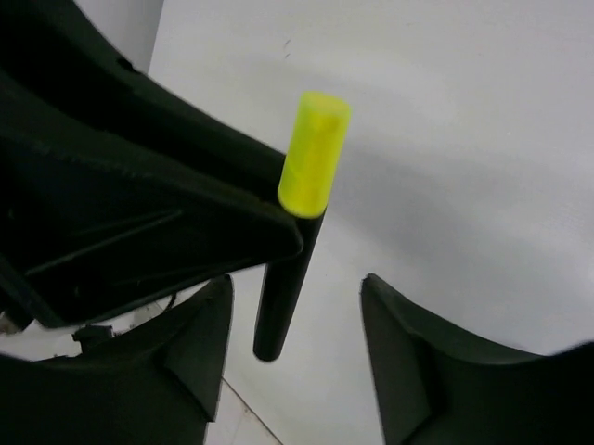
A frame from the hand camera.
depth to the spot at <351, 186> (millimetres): 413
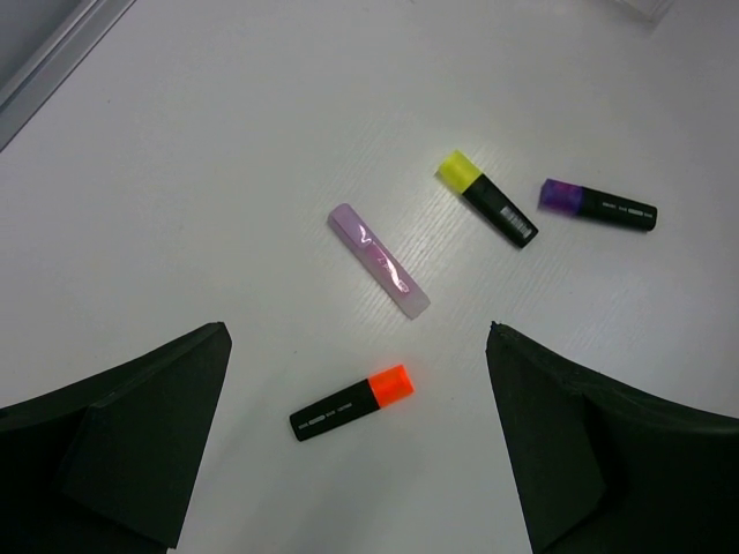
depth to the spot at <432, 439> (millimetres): 383
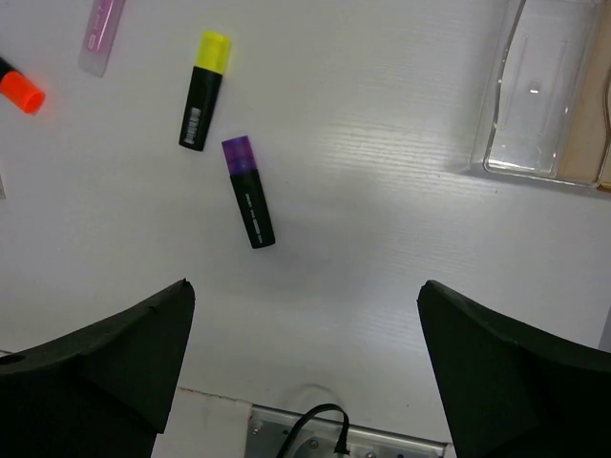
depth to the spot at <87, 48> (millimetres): 352
